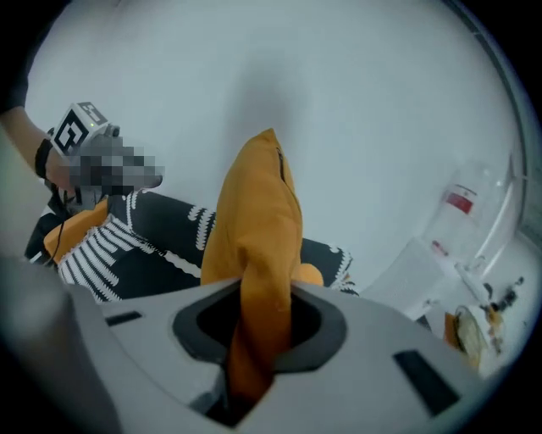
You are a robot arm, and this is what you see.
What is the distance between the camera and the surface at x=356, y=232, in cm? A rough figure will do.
49
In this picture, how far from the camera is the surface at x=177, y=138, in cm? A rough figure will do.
45
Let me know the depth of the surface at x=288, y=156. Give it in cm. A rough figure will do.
41
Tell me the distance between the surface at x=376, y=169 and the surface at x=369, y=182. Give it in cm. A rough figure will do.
5
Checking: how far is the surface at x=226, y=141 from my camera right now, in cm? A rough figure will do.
43
